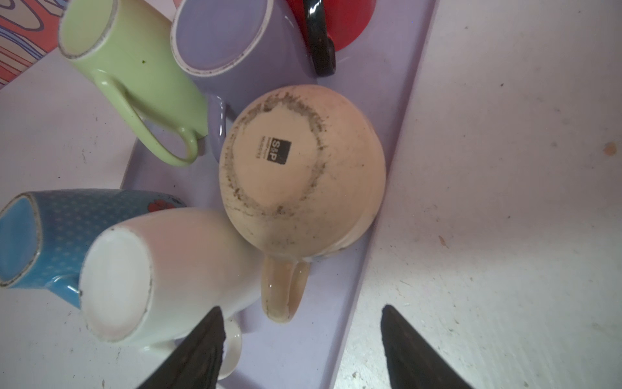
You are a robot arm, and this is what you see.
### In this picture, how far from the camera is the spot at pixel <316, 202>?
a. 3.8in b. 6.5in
a.

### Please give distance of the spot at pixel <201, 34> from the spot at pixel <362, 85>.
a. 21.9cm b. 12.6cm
b.

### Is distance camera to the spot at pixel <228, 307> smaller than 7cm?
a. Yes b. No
b.

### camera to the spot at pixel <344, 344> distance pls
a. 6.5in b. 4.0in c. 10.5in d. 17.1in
a.

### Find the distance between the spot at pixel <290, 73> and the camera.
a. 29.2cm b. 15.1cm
b.

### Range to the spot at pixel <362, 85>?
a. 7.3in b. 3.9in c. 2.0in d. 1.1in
a.

